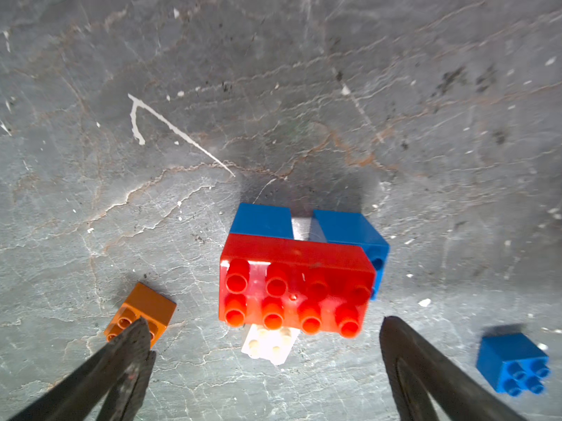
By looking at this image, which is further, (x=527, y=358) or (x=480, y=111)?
(x=527, y=358)

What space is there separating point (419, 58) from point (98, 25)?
16.3 centimetres

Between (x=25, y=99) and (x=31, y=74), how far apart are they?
0.52 inches

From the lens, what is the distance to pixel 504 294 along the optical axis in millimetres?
182

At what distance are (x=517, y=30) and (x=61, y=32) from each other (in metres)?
0.228

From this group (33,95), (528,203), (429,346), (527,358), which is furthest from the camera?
(527,358)

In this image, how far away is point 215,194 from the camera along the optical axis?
0.143 meters

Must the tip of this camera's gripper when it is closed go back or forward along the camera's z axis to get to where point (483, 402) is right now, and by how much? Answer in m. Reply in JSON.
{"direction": "back", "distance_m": 0.034}

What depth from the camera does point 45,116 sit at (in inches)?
4.81

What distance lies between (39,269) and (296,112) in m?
0.198

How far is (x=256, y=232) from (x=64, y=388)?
79 millimetres

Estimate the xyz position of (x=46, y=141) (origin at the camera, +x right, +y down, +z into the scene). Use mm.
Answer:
(-134, -37, 127)

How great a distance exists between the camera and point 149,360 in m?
0.102

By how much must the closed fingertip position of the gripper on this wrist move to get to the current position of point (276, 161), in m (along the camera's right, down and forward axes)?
(0.002, -0.075, 0.042)

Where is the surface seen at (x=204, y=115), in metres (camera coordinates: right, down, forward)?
(-0.042, -0.049, 0.127)

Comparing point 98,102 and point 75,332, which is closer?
point 98,102

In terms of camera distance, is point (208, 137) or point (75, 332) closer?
point (208, 137)

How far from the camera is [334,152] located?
139 mm

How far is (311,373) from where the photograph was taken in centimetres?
20.3

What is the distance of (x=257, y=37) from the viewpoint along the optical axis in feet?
0.380

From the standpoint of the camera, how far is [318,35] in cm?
11.7

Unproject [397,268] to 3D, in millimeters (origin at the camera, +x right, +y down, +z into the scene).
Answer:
(80, 37, 170)

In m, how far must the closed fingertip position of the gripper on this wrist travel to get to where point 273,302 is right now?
0.013

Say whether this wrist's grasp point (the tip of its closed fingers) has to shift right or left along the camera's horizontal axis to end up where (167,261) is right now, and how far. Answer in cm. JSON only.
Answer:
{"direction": "left", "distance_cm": 7.2}

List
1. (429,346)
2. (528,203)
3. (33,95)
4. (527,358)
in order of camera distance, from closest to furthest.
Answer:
(429,346) < (33,95) < (528,203) < (527,358)

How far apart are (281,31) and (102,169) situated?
0.407 ft

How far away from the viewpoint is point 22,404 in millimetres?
202
